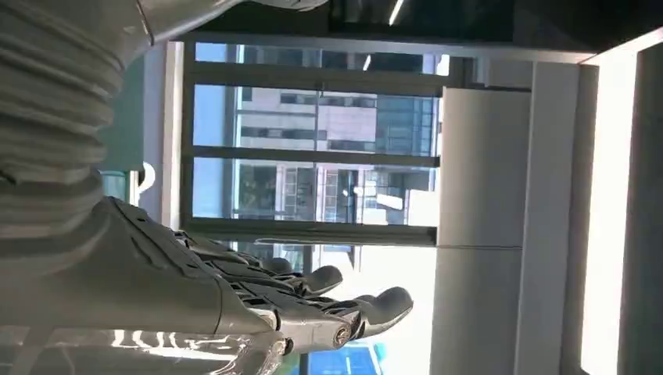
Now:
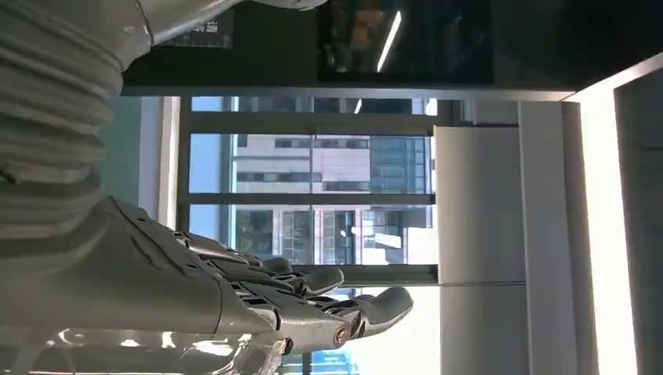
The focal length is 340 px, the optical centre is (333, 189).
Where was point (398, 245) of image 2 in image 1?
[399, 207]
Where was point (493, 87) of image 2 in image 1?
[510, 45]
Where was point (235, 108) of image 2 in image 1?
[240, 60]
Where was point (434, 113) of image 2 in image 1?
[445, 73]
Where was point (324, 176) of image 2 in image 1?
[329, 134]
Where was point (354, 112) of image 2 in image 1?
[363, 68]
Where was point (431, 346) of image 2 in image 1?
[425, 303]
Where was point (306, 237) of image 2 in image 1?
[308, 194]
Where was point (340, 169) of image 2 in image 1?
[346, 128]
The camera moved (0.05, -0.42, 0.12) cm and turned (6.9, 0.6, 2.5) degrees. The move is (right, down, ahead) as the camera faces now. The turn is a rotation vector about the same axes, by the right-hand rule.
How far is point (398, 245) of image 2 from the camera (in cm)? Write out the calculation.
In image 1: (399, 207)
Lens distortion: small
Without the rotation = (399, 207) rotated by (-6.9, -0.6, -2.5) degrees = (398, 246)
Shift in y = 246 − 245 = 1 px, too small to triangulate
Estimated depth ≈ 293.3 cm
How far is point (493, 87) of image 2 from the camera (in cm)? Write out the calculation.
In image 1: (510, 45)
Lens distortion: small
Without the rotation = (510, 45) rotated by (-6.9, -0.6, -2.5) degrees = (493, 85)
Shift in y = 85 − 87 = -2 px, too small to triangulate
Estimated depth ≈ 44.9 cm
